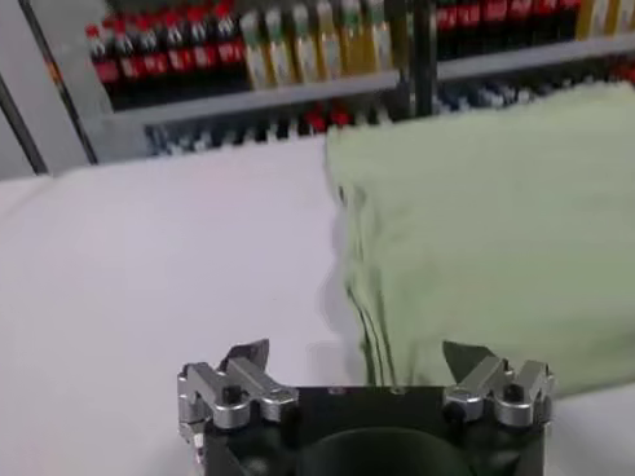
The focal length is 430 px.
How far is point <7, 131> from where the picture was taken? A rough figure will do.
About 1.9 meters.
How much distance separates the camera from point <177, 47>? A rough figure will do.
About 1.2 meters.
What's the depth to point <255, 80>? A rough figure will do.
About 1.2 meters.
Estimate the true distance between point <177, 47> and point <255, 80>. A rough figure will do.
About 0.2 meters.
